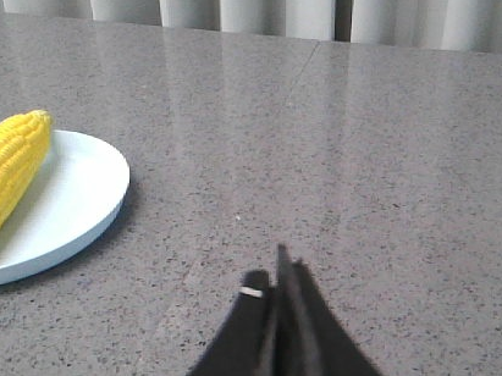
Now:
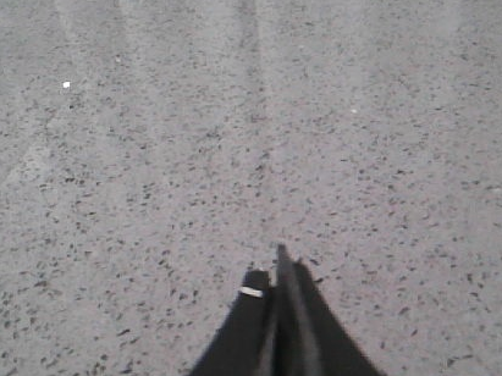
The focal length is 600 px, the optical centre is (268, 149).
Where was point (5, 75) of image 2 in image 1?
[150, 218]
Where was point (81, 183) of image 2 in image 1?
hidden
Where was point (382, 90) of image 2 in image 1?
[453, 298]
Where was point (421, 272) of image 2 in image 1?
out of view
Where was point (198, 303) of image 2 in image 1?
out of view
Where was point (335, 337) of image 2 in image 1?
on the gripper
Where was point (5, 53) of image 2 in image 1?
[150, 192]
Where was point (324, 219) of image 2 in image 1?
out of view
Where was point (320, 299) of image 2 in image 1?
on the gripper
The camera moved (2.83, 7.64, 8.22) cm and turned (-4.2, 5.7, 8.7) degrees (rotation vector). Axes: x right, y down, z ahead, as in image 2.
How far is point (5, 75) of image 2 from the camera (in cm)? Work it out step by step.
Match in image 1: (150, 218)
Lens distortion: small
Without the rotation = (150, 218) rotated by (4.2, -5.7, -8.7) degrees = (97, 197)
Parallax in y = 197 - 75 = 122 px
Pixels from centre = 197 - 149 = 48 px
Depth = (focal length · move down - pixels from centre · move ahead) / parallax = (600 · 7.64 - 48 · 8.22) / 122 = (4584 - 394.56) / 122 = 4189.44 / 122 = 34.3 cm
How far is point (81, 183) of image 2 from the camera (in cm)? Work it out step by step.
Match in image 1: hidden, so can't triangulate
Depth ≈ 25.0 cm
